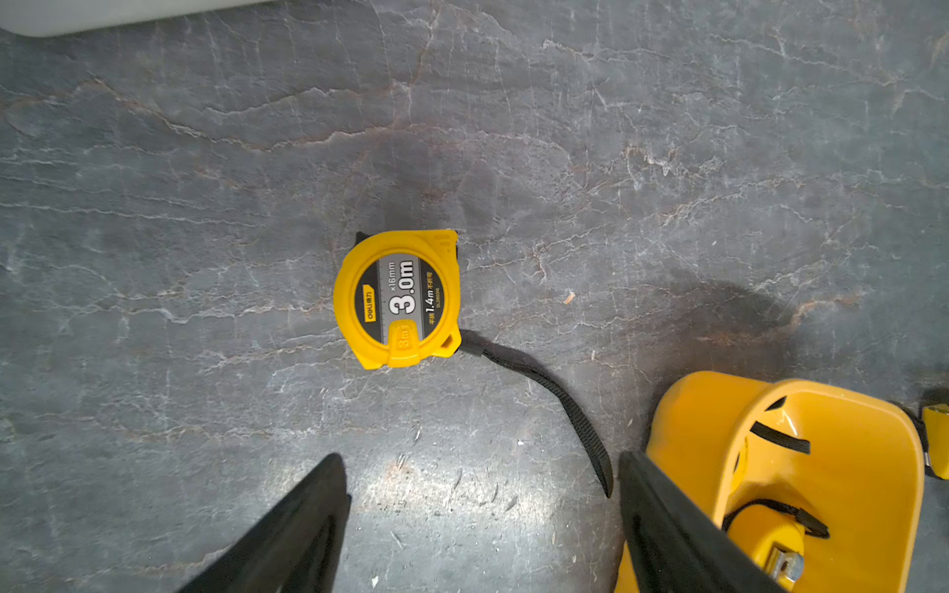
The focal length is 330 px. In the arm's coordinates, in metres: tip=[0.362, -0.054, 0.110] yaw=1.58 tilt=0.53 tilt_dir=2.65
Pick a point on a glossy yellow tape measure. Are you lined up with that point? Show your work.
Glossy yellow tape measure: at (397, 291)
Going straight down, the gripper lands at: (433, 381)
Offset right in the picture ≈ -0.021 m
Offset up in the picture ≈ 0.048 m
Picture right, in the arm's axes = (cos(yaw), sin(yaw)) = (cos(1.58), sin(1.58)) = (-0.009, 1.000)
Picture up, in the arm's axes = (-sin(yaw), cos(yaw)) = (-1.000, -0.009)
Move = offset right × picture right + offset up × picture up = -0.021 × (-0.009, 1.000) + 0.048 × (-1.000, -0.009) = (-0.048, -0.021) m
Target = tip + move = (0.362, -0.054) + (-0.048, -0.021) = (0.314, -0.075) m
Length of the move = √((-0.048)² + (-0.021)²) = 0.052 m
Lined up (within 0.02 m)? 0.052 ≥ 0.02, so no
